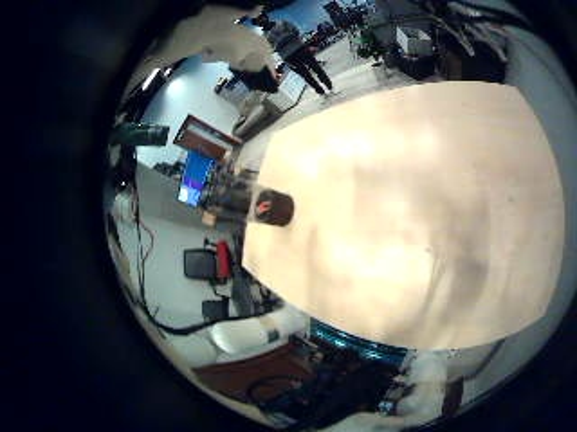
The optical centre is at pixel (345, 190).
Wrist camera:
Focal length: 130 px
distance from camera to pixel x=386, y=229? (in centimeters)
About 28.9 cm from the camera.

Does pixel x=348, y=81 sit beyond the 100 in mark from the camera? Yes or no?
No

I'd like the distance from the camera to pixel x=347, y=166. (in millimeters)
It's about 391 mm away.

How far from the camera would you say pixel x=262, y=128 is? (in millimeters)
2873 mm from the camera.

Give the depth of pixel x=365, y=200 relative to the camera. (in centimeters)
Its depth is about 33.4 cm.

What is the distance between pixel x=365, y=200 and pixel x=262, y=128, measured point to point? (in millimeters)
roughly 3682 mm

